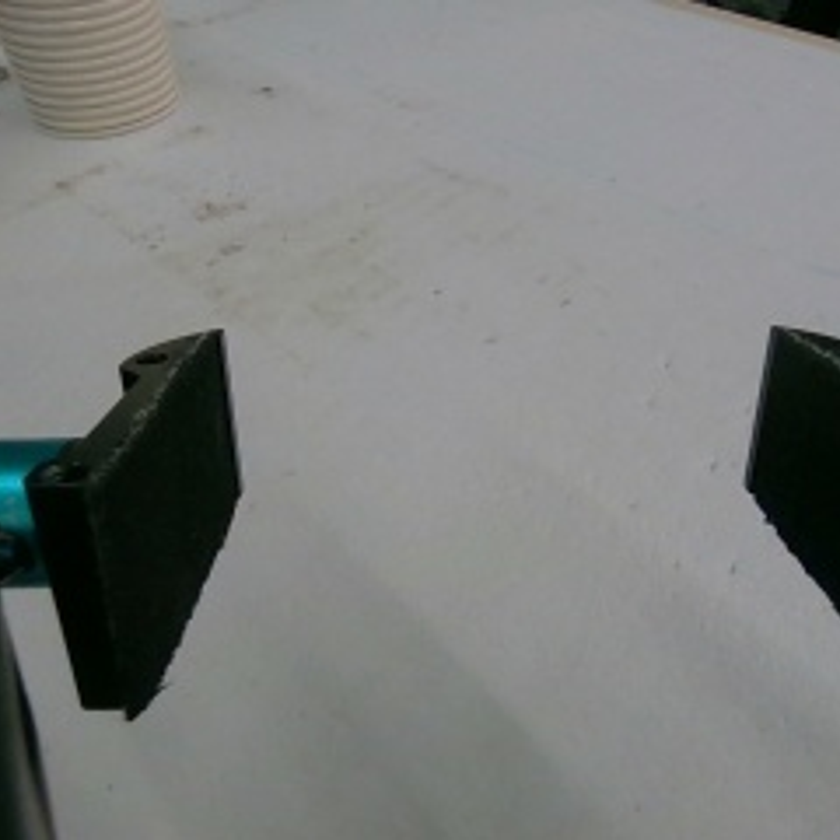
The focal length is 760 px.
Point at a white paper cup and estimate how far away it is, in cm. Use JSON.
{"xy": [85, 47], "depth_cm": 33.4}
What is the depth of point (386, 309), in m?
0.261
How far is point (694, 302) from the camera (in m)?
0.260
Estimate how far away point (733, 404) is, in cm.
22.6
